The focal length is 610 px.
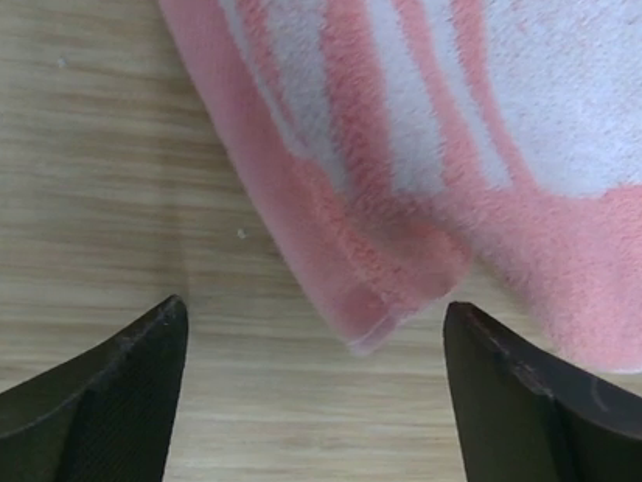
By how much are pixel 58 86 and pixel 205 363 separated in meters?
0.076

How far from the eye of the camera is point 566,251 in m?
0.158

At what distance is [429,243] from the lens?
0.501 ft

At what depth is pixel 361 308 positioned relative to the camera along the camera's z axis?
0.515ft

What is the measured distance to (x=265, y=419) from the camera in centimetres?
17.0

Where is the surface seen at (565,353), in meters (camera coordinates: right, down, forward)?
(0.071, 0.033, 0.175)

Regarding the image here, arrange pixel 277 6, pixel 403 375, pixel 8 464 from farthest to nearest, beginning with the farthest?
pixel 403 375, pixel 277 6, pixel 8 464

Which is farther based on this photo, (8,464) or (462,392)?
(462,392)

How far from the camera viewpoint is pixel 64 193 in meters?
0.136

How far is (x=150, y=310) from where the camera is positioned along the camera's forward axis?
136 millimetres

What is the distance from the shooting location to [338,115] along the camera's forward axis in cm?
13.4

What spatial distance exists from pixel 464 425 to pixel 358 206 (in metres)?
0.054

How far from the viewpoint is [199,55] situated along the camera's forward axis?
0.128 m

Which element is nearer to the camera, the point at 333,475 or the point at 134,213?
the point at 134,213

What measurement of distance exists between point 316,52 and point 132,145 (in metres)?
0.045

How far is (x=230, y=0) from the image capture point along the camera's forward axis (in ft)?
0.401

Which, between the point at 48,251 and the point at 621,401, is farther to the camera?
the point at 48,251

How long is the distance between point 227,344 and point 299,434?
37mm

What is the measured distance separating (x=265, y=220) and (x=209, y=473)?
0.262ft

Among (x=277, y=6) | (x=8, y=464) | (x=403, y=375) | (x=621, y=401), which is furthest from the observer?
(x=403, y=375)

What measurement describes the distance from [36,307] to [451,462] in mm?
129

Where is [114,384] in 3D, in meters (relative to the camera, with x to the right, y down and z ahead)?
(-0.032, 0.023, 0.096)

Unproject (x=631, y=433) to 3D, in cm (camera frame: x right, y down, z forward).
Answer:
(3.5, 2.2, 6.8)
